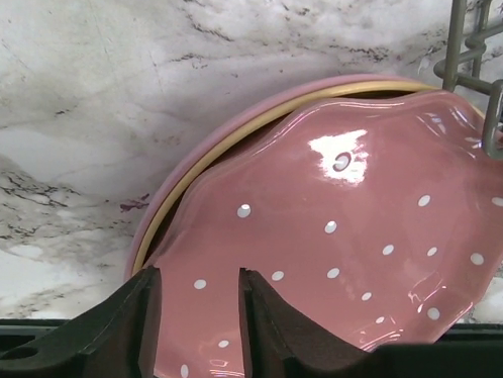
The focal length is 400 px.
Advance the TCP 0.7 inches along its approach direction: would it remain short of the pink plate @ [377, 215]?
yes
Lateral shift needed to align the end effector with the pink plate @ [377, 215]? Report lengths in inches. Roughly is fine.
3 inches right
